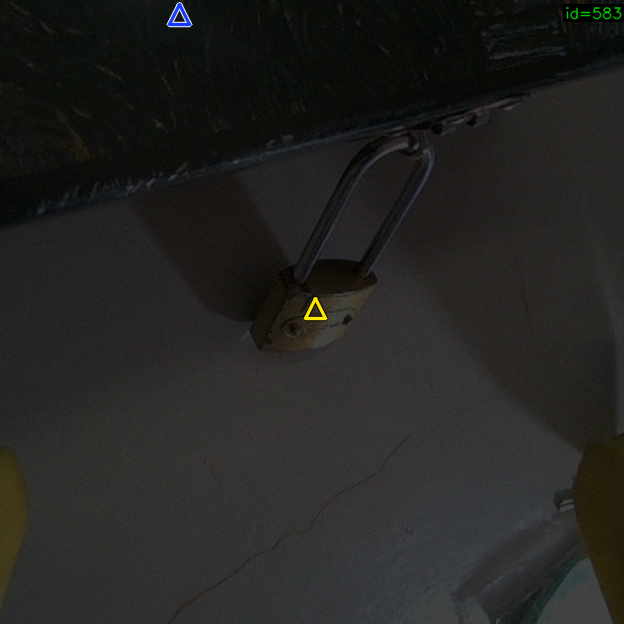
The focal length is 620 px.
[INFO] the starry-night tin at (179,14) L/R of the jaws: left
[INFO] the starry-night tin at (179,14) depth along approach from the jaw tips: 1.0 centimeters
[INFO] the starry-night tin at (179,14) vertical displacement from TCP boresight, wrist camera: 6.5 centimeters up
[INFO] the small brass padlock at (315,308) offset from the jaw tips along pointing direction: 7.0 centimeters
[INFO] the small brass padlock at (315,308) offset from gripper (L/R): 0.5 centimeters right
